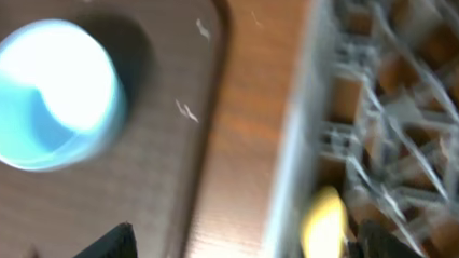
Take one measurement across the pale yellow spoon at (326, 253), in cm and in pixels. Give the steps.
Real size: about 2.3 cm
Edge pixels: (304, 252), (340, 255)
Size in the image = sqrt((340 - 304)^2 + (255 - 252)^2) = 36 px
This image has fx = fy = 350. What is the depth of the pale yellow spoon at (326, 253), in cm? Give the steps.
Distance from the camera = focal length * real size / size in the image = 350 * 2.3 / 36 = 22.4 cm
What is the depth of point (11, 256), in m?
0.342
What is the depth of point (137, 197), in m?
0.314
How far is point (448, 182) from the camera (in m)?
0.237
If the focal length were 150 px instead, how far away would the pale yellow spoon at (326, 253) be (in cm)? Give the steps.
Distance from the camera = focal length * real size / size in the image = 150 * 2.3 / 36 = 9.6 cm
